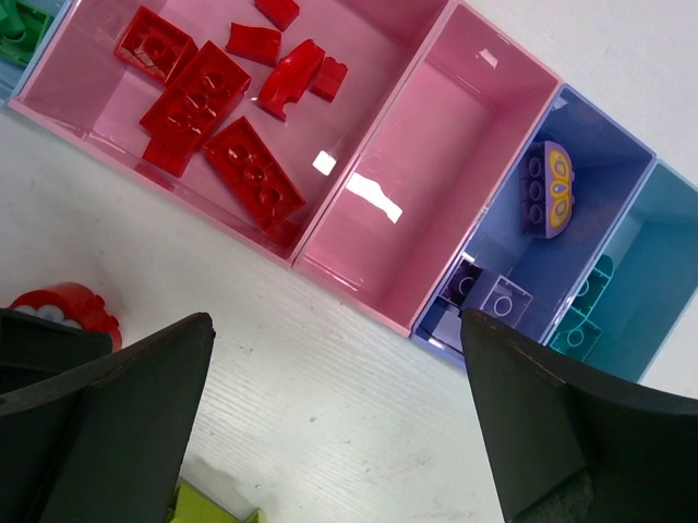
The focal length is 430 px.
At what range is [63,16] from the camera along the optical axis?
19.5cm

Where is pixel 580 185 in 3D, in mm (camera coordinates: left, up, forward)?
(-155, 53, 288)

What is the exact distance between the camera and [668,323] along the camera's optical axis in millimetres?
269

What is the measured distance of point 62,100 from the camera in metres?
0.22

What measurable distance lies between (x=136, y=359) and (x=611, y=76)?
0.36 meters

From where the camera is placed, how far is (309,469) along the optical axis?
0.31m

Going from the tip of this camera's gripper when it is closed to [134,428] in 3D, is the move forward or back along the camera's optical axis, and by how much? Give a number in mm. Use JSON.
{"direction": "back", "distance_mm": 53}

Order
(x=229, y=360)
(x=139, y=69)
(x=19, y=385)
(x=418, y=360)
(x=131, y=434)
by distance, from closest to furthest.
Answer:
(x=131, y=434) → (x=19, y=385) → (x=139, y=69) → (x=229, y=360) → (x=418, y=360)

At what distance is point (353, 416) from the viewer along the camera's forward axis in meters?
0.32

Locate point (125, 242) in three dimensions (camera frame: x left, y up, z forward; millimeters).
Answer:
(146, 14, 277)

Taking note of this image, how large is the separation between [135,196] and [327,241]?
0.415ft

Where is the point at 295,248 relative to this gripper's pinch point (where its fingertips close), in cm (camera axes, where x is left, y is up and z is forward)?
(2.4, 2.7, 7.4)

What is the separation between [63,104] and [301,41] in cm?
14.2

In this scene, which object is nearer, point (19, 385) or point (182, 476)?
point (19, 385)

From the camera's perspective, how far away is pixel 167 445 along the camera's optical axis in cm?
11.2

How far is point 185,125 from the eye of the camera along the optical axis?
0.25 metres

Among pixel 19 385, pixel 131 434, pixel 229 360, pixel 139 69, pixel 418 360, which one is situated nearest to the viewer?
pixel 131 434

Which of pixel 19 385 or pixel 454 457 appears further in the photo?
pixel 454 457

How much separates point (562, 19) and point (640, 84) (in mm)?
80

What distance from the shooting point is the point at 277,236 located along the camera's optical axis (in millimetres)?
274

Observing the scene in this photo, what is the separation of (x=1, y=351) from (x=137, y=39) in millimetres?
178

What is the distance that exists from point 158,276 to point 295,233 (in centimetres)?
9.4

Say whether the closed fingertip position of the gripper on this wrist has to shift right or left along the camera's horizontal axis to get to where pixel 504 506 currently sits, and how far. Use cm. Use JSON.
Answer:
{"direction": "right", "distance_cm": 4.5}

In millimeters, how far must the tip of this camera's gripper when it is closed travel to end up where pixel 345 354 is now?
166

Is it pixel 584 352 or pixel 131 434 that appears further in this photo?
pixel 584 352

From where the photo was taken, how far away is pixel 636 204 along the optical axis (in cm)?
30.7

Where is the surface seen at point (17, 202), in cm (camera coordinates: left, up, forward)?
(20.7, 3.9, 26.4)
